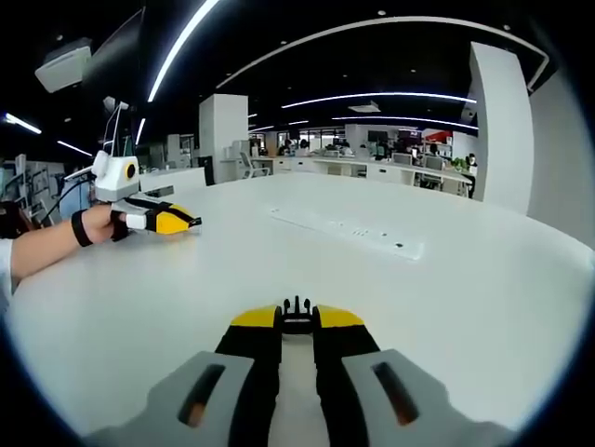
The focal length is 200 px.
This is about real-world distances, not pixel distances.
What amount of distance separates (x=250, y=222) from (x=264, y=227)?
3.9 centimetres

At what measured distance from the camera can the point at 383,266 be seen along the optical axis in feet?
0.679

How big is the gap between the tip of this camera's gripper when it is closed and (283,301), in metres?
0.042

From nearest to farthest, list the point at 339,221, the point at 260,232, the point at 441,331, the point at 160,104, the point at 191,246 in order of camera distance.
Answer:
1. the point at 441,331
2. the point at 191,246
3. the point at 260,232
4. the point at 339,221
5. the point at 160,104

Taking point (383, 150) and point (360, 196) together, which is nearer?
point (360, 196)

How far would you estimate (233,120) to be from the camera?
172.85 inches

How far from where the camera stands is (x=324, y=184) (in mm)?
740

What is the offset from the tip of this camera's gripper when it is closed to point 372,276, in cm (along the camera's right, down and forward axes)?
(6.9, 0.1, 6.5)

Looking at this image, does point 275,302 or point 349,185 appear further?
point 349,185

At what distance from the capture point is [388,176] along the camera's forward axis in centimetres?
207.0

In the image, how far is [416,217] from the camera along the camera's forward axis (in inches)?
14.87

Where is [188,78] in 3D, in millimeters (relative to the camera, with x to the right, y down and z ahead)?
(-2302, -3057, 2846)

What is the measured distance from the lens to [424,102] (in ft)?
11.956

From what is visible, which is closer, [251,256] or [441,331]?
[441,331]

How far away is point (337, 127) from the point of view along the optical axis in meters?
4.725

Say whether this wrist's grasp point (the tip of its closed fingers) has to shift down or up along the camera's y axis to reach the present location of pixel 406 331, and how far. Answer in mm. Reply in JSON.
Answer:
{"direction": "down", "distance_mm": 28}

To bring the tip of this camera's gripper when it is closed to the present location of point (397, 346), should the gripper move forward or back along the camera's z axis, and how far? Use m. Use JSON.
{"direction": "back", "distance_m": 0.023}

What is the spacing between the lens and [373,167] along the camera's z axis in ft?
7.160

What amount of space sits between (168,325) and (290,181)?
74.5 cm

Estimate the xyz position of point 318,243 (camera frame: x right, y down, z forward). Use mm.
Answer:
(30, 29, 271)

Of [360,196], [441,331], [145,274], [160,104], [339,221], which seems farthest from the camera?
[160,104]

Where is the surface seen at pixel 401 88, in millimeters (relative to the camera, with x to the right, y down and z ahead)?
(2432, -3138, 3293)

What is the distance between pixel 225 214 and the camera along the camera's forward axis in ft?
1.318

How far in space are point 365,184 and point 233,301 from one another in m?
0.720

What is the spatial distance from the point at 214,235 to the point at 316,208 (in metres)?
0.231

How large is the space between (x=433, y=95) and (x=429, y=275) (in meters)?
5.213

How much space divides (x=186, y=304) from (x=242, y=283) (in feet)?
0.197
